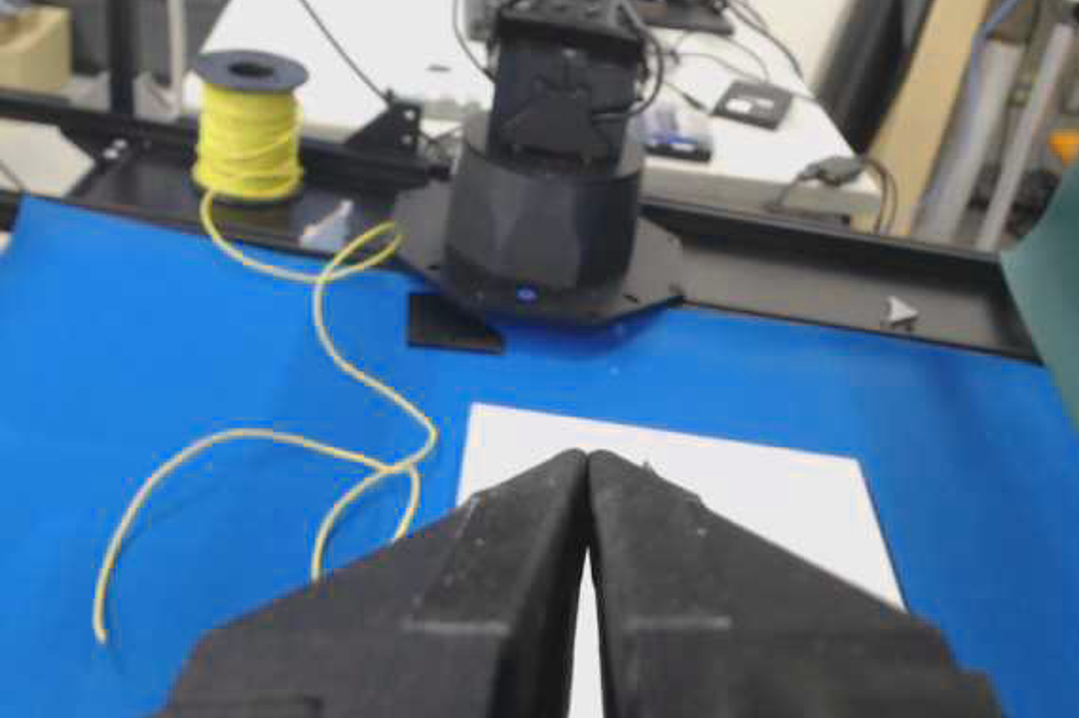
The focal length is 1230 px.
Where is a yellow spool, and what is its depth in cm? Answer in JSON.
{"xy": [251, 125], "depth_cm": 80.4}
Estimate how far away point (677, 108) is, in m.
1.204
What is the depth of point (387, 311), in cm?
73.9
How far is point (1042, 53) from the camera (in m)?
2.616
